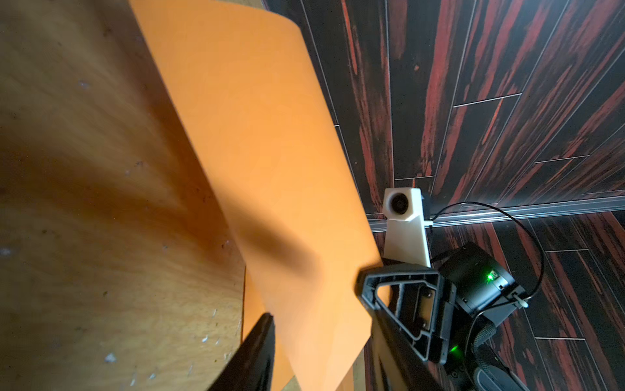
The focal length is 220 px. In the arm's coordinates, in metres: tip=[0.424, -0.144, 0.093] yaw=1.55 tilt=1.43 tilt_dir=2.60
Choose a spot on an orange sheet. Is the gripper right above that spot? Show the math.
Orange sheet: at (231, 54)
Going straight down, the gripper lands at: (170, 326)
Offset right in the picture ≈ -0.067 m, ignoring height (the point only appears right of the landing spot because of the viewpoint)
Offset up in the picture ≈ 0.092 m
Picture right, in the arm's axes = (cos(yaw), sin(yaw)) = (cos(1.55), sin(1.55)) = (0.021, 1.000)
Picture up, in the arm's axes = (-sin(yaw), cos(yaw)) = (-1.000, 0.021)
Move = offset right × picture right + offset up × picture up = -0.067 × (0.021, 1.000) + 0.092 × (-1.000, 0.021) = (-0.093, -0.065) m
Target = tip + move = (0.424, -0.144) + (-0.093, -0.065) = (0.331, -0.209) m
Length of the move = √((-0.093)² + (-0.065)²) = 0.113 m
Lined up (within 0.02 m)? 0.113 ≥ 0.02, so no
